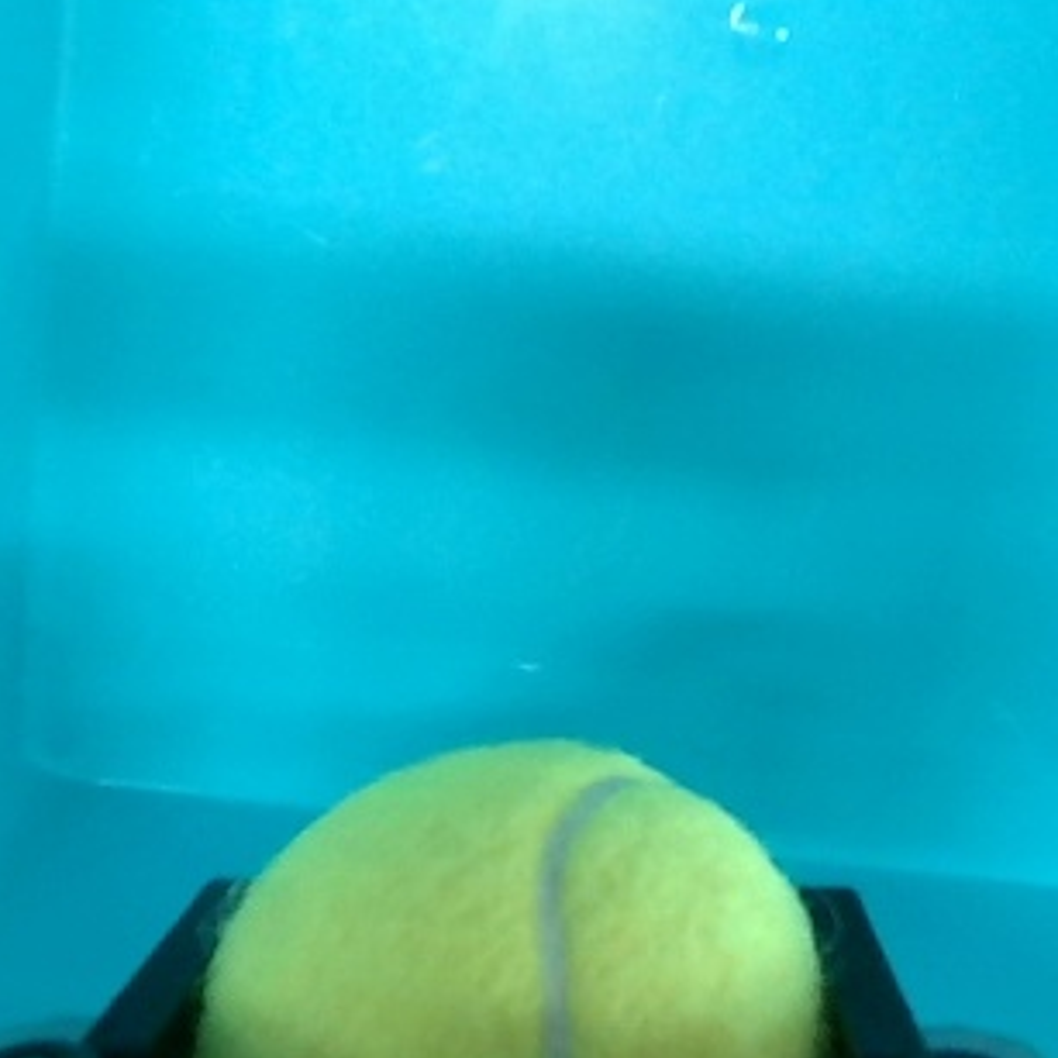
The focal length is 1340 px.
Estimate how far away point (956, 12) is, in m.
0.22
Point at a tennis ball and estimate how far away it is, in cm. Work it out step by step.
Position in the image: (518, 1028)
Edges: (205, 1013), (821, 1013)
Apparent size = 821 - 205 = 616 px
Real size ≈ 5.8 cm
Distance from the camera = focal length * real size / apparent size = 1340 * 5.8 / 616 = 12.6 cm
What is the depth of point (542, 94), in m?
0.22
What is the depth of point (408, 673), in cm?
24.4
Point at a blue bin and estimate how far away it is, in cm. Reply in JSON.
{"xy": [914, 236], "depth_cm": 23.1}
